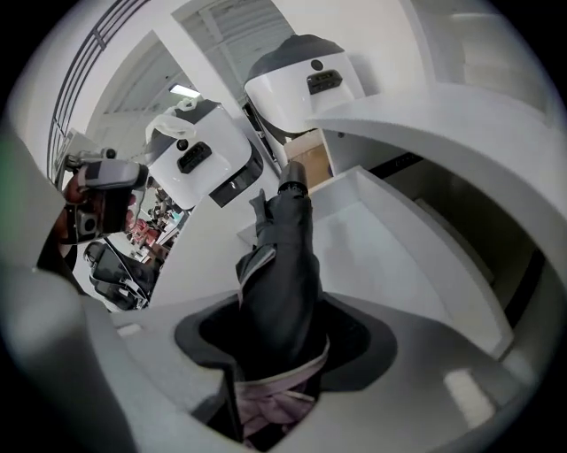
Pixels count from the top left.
> For this image, determine the depth of the drawer at (390, 239). Report lengths in m. Just the number.
0.208
> From where this photo was taken, how far away is the umbrella at (283, 265) in m? Just the number.
0.095
> Depth to the point at (267, 260), please. Report lengths in m. Just the number.
0.096
> camera to the point at (275, 205) longer than camera to the point at (249, 181)?
nope
> what depth is the point at (324, 272) at
Report lengths in m. Just the number.
0.236
